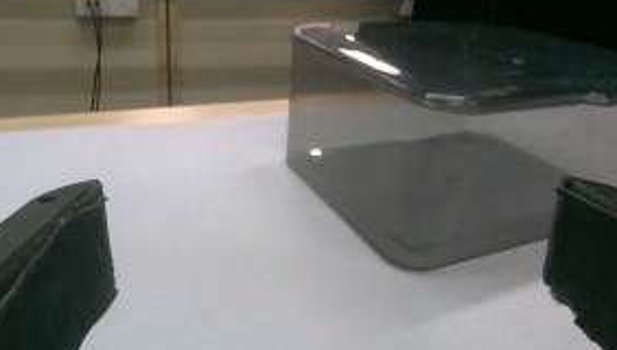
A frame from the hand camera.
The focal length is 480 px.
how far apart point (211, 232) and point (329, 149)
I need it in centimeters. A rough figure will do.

roughly 9 centimeters

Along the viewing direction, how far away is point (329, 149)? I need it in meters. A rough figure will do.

I'd say 0.31 meters.

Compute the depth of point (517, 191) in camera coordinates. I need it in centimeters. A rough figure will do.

27 centimeters, roughly.

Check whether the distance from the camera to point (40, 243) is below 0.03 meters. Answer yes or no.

No

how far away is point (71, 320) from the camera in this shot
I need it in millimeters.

Point (71, 320) sits about 74 millimeters away.

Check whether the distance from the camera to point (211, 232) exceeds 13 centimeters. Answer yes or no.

Yes

